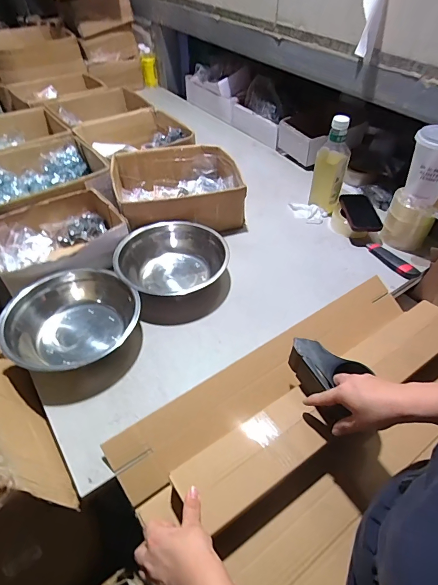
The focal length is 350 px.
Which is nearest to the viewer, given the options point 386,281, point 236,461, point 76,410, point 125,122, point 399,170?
point 236,461

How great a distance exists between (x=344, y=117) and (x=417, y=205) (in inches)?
11.08

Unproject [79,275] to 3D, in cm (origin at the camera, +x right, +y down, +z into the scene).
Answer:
(-29.3, -3.3, 75.5)

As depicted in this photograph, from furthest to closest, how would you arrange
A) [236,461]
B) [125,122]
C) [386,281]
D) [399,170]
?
[125,122]
[399,170]
[386,281]
[236,461]

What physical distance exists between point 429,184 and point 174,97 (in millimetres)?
1372

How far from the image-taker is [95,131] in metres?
1.261

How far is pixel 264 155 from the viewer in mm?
1356

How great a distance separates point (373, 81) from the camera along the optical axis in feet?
2.991

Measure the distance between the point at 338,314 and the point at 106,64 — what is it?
1684 mm

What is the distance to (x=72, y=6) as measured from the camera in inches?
65.57

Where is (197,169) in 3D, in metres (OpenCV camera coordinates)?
(-0.065, -0.377, 1.114)

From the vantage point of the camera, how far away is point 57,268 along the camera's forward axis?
2.500ft

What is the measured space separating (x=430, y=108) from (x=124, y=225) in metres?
0.776

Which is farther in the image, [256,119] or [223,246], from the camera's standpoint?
[256,119]

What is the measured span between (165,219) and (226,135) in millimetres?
800

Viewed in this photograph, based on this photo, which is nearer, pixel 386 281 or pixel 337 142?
pixel 386 281

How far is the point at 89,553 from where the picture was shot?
2.209 ft

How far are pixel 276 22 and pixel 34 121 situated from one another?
88.0 cm

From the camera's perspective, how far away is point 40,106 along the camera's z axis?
4.340 ft

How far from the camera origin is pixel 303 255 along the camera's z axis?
91.0cm

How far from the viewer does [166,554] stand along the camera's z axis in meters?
0.391

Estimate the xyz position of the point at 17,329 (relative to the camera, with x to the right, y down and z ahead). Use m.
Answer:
(-0.361, 0.068, 0.641)

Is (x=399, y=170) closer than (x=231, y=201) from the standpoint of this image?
No
